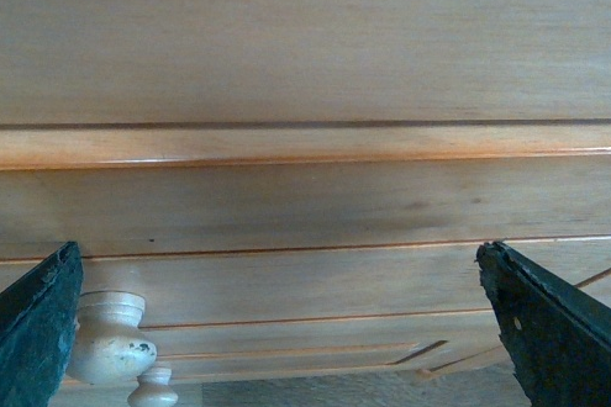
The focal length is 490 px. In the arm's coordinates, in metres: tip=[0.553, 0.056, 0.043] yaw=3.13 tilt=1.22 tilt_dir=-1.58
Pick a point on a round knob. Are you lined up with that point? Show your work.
Round knob: pixel (111, 350)
Where the gripper would land if lowered vertically: (272, 250)
Error right in the picture ≈ -0.036 m
Error up in the picture ≈ -0.012 m
Picture right, in the arm's axes = (cos(yaw), sin(yaw)) = (cos(3.13), sin(3.13)) = (-1.000, 0.012)
Picture up, in the arm's axes = (-sin(yaw), cos(yaw)) = (-0.012, -1.000)
Move = error right × picture right + error up × picture up = -0.036 × (-1.000, 0.012) + (-0.012) × (-0.012, -1.000) = (0.036, 0.012) m
Goal = tip + move = (0.553, 0.056) + (0.036, 0.012) = (0.589, 0.068) m
Length of the move = √(0.036² + 0.012²) = 0.038 m
Lined up (within 0.02 m)? 0.038 ≥ 0.02, so no
